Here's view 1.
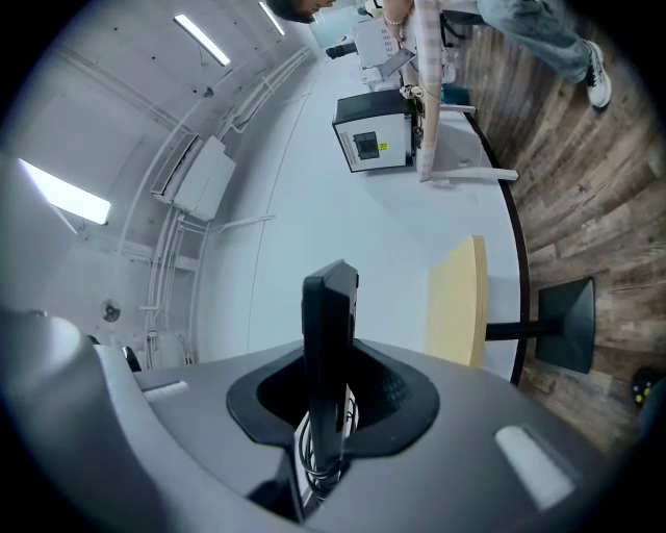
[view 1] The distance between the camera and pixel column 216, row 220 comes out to 56.0 centimeters.
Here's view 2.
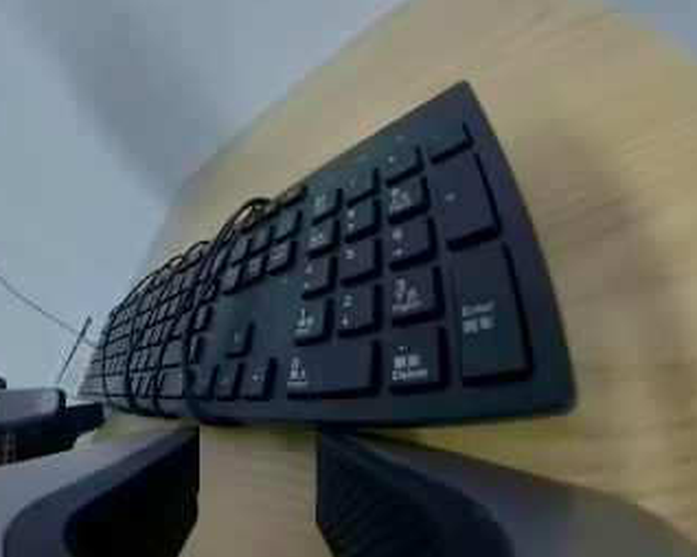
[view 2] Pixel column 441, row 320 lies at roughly 9.4 centimeters from the camera.
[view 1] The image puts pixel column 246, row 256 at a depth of 53.8 centimeters.
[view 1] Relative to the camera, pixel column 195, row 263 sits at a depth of 55.8 centimeters.
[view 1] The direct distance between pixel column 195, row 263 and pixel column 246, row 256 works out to 28.7 centimeters.
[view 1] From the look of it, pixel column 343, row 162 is 47.7 centimeters from the camera.
